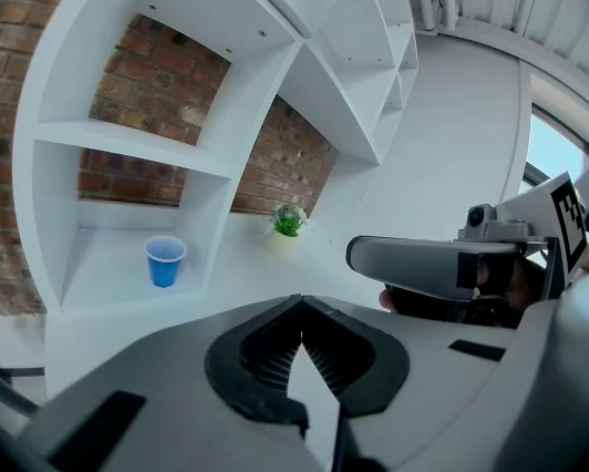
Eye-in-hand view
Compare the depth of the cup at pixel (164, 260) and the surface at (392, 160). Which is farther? the surface at (392, 160)
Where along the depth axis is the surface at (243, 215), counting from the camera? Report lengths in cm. 58.5 cm
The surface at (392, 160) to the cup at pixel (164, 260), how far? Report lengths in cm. 91.9 cm
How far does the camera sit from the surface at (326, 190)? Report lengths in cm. 89.5 cm
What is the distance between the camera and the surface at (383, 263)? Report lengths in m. 0.094 m
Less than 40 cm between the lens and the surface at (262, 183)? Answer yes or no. no
